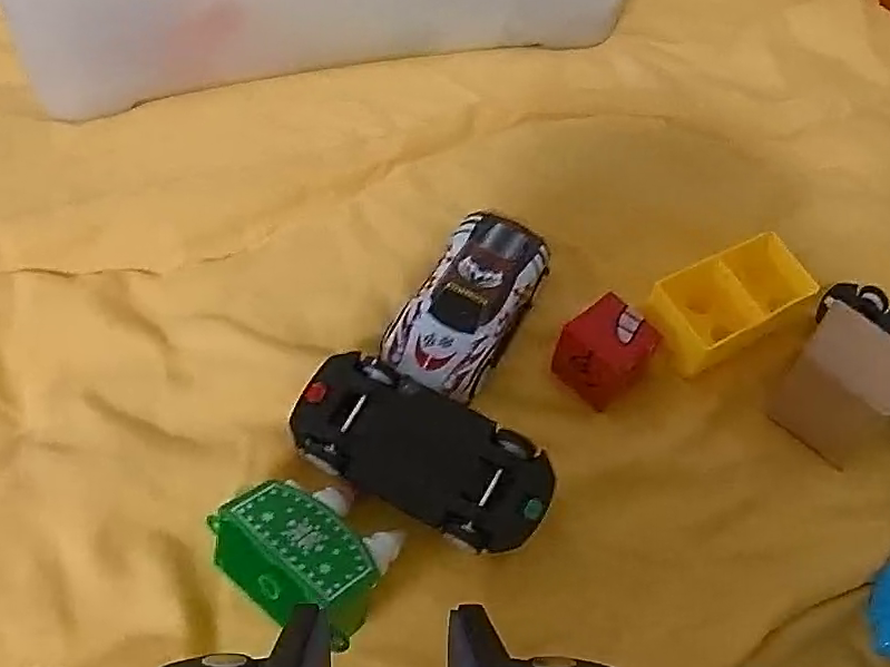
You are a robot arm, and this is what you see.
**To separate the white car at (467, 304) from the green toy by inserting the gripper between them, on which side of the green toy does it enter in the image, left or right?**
right

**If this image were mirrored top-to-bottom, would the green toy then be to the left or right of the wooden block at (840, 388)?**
left

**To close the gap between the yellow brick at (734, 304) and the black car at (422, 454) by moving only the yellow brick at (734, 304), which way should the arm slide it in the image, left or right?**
left

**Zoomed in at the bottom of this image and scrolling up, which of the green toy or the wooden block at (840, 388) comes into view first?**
the green toy

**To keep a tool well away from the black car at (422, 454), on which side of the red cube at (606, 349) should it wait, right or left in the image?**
right

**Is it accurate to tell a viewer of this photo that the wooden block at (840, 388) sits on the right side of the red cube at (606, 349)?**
yes

